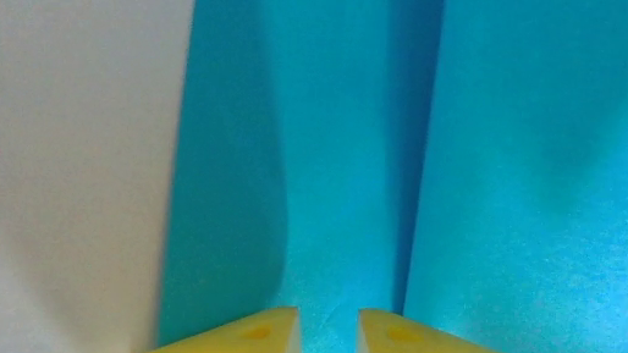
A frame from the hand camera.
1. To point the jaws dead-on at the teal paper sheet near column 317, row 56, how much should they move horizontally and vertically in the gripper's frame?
Shift 0.2 cm left and 5.2 cm up.
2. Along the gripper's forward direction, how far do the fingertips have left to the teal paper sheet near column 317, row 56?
The teal paper sheet near column 317, row 56 is 1.1 cm ahead.
